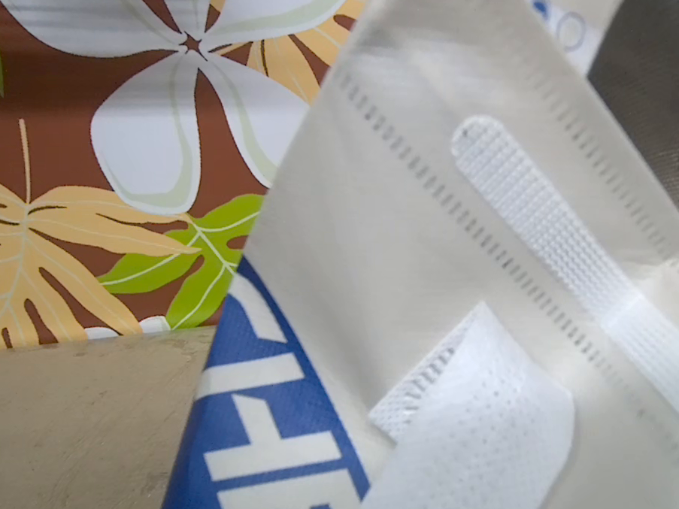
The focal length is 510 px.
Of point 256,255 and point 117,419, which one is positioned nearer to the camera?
point 256,255

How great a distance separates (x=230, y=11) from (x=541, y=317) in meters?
0.429

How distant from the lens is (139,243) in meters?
0.519

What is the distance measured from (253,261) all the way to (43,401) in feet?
1.274

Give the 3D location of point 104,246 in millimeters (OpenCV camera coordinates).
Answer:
(-195, -2, 520)

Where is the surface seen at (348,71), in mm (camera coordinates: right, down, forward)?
(3, -29, 93)

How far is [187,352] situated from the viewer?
18.31 inches

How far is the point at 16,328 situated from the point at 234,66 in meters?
0.297

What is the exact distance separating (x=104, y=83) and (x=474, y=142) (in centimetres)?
44.6

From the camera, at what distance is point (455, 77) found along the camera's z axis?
0.089m

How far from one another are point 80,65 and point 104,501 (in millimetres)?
308

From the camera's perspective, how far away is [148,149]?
49.2 centimetres

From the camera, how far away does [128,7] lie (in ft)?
1.499

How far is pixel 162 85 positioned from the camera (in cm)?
47.5

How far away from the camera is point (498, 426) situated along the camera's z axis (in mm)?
81

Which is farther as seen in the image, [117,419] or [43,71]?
[43,71]

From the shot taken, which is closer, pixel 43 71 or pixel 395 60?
pixel 395 60

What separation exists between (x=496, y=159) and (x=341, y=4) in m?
0.405

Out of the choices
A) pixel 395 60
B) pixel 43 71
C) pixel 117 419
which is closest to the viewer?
pixel 395 60

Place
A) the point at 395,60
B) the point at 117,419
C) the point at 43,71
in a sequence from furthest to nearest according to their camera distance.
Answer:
the point at 43,71 > the point at 117,419 > the point at 395,60

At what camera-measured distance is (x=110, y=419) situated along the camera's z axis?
39.6cm

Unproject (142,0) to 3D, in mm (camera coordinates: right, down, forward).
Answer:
(-137, -175, 455)

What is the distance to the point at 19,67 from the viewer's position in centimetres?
47.3
